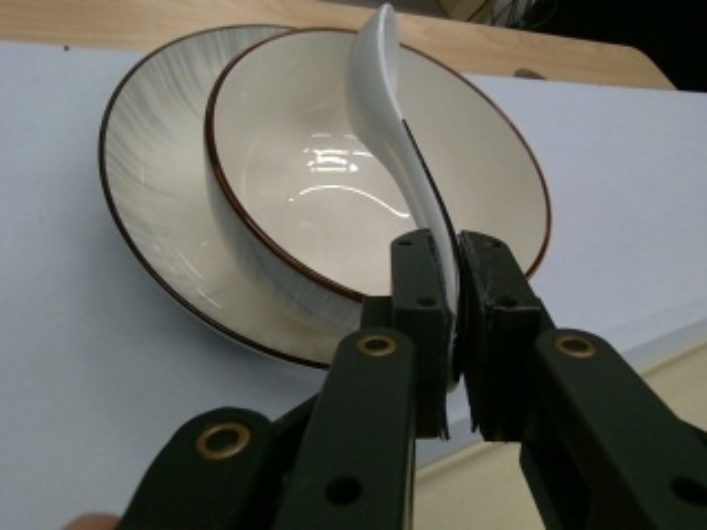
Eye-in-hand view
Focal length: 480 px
Guess how far point column 482, row 480 is from the lens. Answer in a sentence. From the viewpoint of this photo, point column 482, row 480 is 176 mm away.
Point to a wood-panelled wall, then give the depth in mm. I don't see any wood-panelled wall in this image.
So how far away from us is the bowl located at column 294, row 166 in this picture? Answer in a sentence. The distance between the lens and the bowl located at column 294, row 166 is 203 mm.
